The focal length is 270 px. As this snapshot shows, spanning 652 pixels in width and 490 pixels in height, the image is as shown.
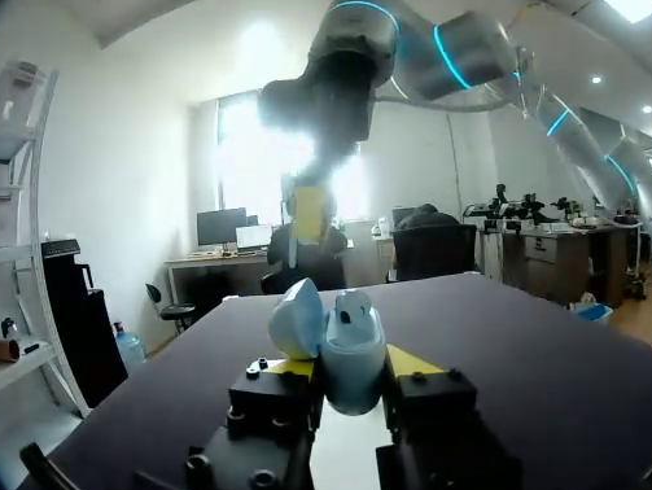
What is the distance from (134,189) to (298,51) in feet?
6.289

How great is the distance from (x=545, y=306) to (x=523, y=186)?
8.695 ft

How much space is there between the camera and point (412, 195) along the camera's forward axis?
2722 millimetres

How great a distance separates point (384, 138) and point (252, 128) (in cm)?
146.0

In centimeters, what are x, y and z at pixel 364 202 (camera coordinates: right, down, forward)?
(39.5, -43.3, 275.6)

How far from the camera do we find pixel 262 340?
0.411 metres

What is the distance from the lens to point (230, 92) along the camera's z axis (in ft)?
8.636

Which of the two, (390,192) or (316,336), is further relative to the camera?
(390,192)

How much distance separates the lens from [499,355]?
254 millimetres

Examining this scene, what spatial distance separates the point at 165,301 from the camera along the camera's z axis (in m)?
2.149

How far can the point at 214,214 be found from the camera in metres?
2.509

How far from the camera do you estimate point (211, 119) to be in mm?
2764

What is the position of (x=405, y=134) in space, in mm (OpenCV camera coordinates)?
(830, -1197, 2674)

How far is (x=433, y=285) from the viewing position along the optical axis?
1.971 feet

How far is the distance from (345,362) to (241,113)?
326.1 cm

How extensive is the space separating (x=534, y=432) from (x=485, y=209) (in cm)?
212.1

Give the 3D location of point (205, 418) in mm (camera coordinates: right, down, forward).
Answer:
(-124, 169, 212)

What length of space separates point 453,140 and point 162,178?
3065 millimetres

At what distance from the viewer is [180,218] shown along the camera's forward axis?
2.528 meters

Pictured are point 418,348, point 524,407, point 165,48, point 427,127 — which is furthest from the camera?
point 427,127

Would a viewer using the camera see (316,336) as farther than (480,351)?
No

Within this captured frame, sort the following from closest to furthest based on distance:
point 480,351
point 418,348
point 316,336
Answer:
point 316,336 → point 480,351 → point 418,348

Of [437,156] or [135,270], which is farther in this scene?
[437,156]
